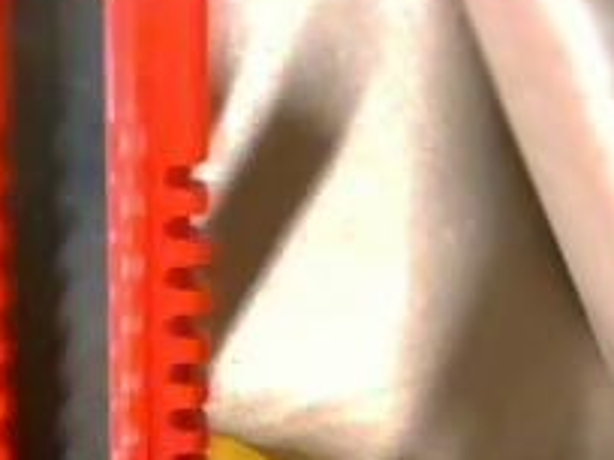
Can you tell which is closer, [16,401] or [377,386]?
[16,401]

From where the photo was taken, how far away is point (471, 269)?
0.438 feet

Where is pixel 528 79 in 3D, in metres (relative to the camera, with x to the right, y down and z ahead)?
(0.025, -0.017, 0.128)

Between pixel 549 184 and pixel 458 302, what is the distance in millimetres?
18

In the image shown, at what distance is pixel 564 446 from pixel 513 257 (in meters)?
0.03

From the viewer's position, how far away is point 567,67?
126 mm

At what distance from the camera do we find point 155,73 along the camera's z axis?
0.219 ft

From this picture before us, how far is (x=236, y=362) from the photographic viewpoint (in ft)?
0.46

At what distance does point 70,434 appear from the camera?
0.229ft

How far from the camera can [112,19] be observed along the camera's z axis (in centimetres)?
6.6

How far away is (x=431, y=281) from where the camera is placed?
0.441 ft

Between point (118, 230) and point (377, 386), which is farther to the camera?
point (377, 386)

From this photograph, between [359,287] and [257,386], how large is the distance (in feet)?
0.07

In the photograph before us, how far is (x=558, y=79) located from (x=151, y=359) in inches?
2.92

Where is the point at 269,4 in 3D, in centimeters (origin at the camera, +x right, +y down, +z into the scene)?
(-0.6, -2.9, 13.4)

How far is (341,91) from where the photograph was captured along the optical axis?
0.439 feet

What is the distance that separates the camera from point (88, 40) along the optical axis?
6.7cm

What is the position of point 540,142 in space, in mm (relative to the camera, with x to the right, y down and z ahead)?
(27, -10, 129)
